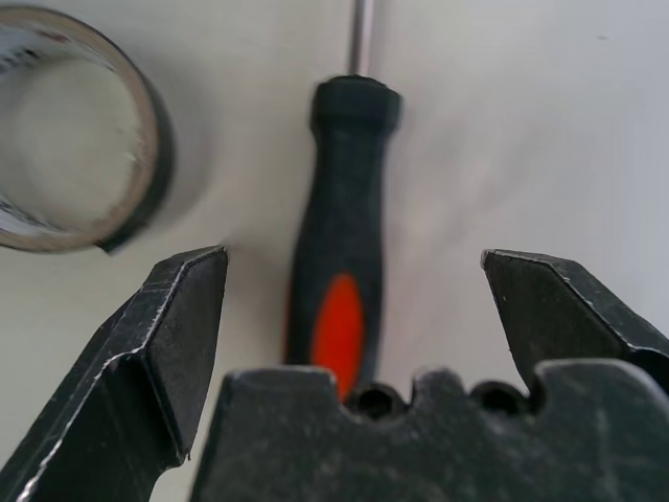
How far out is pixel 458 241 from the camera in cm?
12.2

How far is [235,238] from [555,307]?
78mm

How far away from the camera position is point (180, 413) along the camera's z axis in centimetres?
6.8

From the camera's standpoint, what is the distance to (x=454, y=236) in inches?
4.81

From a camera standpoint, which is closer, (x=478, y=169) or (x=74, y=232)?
(x=74, y=232)

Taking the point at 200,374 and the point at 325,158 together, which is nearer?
the point at 200,374

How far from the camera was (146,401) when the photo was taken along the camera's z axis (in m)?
0.062

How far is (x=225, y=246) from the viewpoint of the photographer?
11.2 centimetres

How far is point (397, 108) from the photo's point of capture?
0.109 metres

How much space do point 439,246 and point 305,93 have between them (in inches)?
2.28

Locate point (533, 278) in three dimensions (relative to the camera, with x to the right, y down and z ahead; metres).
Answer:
(0.040, 0.006, 0.082)

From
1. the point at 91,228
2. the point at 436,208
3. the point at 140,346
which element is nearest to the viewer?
the point at 140,346

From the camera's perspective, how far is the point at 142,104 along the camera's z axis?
97mm

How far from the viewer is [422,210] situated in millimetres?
121

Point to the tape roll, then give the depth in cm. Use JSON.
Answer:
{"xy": [63, 135], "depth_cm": 10.5}

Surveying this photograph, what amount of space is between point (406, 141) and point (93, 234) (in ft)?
0.282

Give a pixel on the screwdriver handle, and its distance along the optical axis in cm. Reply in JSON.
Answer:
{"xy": [339, 271], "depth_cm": 10.5}

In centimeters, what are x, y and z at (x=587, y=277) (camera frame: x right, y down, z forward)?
(4.6, 0.5, 7.3)

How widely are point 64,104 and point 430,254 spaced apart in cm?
10.6
